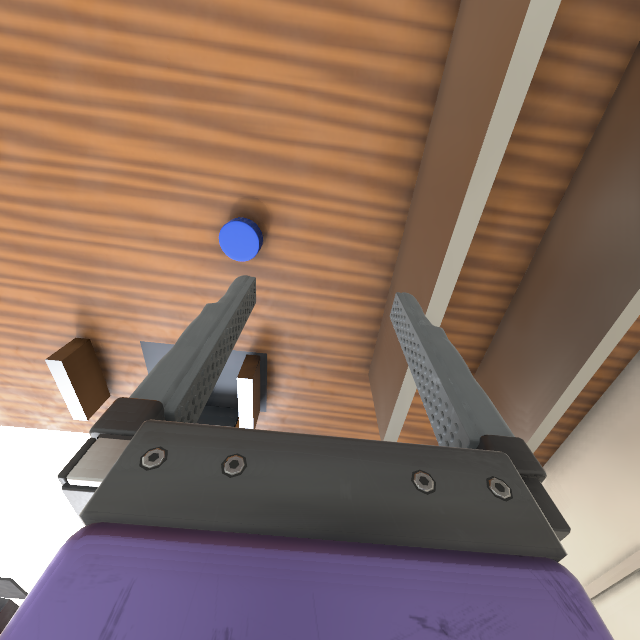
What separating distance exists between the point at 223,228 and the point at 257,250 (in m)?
0.041

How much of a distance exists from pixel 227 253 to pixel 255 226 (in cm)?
4.3

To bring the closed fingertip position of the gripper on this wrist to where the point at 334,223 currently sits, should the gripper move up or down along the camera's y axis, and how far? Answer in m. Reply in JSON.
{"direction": "up", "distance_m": 0.093}

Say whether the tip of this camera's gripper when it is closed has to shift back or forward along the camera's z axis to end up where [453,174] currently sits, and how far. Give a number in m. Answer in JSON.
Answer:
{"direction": "forward", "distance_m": 0.040}

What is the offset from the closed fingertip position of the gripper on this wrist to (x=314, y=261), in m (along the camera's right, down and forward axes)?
(-0.009, -0.056, 0.168)

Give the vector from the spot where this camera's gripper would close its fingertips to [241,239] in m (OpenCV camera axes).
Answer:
(-0.087, -0.073, 0.137)

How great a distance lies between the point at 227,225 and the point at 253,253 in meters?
0.038

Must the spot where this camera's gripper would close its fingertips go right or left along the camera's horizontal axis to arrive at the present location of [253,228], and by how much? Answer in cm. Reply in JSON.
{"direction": "left", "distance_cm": 7.3}

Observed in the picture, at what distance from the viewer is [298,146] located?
0.278m

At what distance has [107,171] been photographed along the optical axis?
0.292 metres

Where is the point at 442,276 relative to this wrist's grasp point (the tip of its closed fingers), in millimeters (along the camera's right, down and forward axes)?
(90, -20, 47)

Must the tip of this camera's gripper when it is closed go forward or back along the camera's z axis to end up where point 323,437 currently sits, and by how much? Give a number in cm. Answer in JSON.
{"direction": "back", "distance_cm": 10.6}

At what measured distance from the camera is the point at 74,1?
23.1 centimetres

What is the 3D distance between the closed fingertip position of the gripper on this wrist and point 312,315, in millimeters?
205

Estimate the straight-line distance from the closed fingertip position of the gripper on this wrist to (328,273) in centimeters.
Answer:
18.0

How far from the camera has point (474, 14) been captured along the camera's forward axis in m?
0.200

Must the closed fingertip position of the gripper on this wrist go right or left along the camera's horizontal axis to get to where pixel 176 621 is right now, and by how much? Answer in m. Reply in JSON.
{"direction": "left", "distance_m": 0.021}

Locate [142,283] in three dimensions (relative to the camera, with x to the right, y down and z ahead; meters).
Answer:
(-0.223, -0.046, 0.354)

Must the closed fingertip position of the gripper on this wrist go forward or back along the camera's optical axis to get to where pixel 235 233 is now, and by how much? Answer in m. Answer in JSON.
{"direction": "forward", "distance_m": 0.133}

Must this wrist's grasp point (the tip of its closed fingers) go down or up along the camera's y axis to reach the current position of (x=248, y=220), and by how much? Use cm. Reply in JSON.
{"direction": "up", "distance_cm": 9.5}
